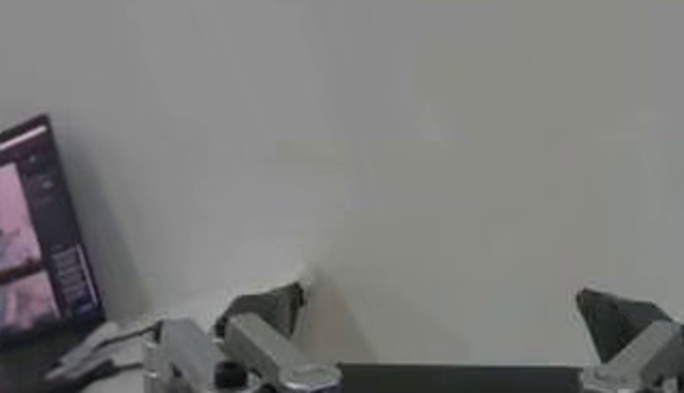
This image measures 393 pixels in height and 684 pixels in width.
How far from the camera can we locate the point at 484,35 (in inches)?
25.92

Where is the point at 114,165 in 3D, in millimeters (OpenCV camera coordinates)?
(-258, -38, 834)

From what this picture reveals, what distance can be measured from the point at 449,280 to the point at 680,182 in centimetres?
24.8

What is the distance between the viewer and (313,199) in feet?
2.497

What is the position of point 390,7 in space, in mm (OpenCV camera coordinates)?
(48, -187, 683)

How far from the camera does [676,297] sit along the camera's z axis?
2.161ft

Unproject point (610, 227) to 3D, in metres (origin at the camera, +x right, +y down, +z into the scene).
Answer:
(0.260, 0.030, 0.663)

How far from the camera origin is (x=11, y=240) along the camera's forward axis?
2.844ft

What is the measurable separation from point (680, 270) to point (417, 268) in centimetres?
25.9

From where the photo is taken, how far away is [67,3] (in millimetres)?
804

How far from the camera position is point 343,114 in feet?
2.383

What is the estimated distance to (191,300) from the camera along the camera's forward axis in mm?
838

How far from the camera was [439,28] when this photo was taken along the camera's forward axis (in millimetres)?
672

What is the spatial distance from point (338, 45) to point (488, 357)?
35.7 cm

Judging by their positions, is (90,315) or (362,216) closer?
(362,216)

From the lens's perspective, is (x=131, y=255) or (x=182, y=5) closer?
(x=182, y=5)

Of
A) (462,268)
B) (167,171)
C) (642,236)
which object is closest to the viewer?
(642,236)

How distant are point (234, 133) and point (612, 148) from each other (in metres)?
0.394

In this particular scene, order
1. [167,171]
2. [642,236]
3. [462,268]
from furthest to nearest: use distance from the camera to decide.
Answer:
[167,171] → [462,268] → [642,236]

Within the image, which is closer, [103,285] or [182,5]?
[182,5]

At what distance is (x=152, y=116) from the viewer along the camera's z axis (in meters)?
0.802

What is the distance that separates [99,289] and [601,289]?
0.576m

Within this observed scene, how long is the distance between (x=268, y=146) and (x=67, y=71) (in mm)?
258
